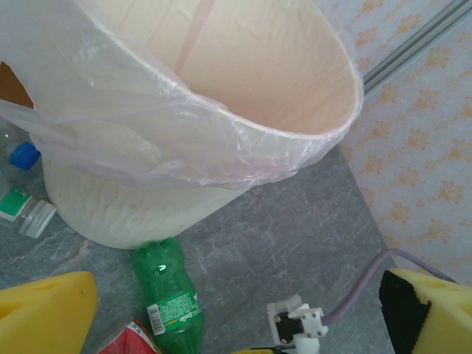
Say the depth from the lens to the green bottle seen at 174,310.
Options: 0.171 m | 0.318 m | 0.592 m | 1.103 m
0.318 m
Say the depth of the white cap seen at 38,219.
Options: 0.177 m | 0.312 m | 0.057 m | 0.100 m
0.312 m
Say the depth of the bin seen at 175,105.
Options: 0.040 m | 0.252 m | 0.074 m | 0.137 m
0.137 m
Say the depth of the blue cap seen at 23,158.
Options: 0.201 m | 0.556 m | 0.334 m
0.334 m
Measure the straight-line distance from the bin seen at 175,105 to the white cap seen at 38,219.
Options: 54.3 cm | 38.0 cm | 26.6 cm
26.6 cm
